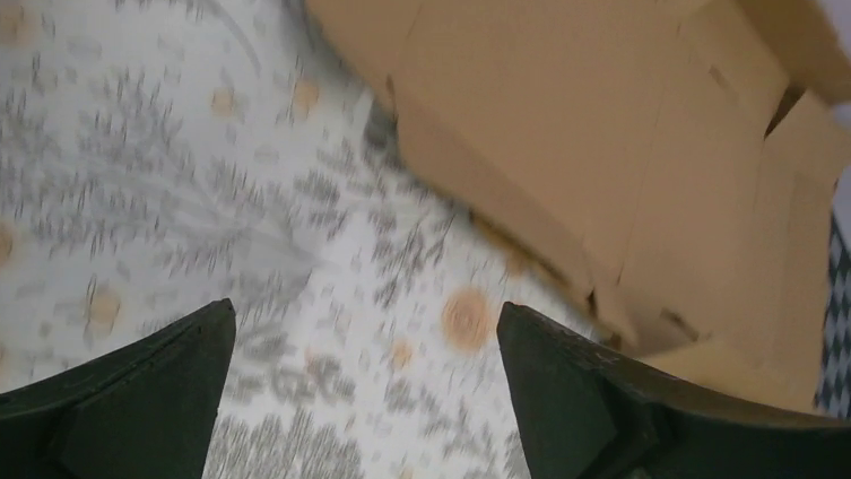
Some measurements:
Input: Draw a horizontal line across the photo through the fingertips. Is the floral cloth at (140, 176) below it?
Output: No.
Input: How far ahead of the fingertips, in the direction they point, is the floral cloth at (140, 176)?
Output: Roughly 67 mm.
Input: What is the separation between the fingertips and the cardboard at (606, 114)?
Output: Roughly 307 mm.
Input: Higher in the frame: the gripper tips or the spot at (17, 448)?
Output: The gripper tips.
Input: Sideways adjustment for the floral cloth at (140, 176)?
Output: Left 91 mm.
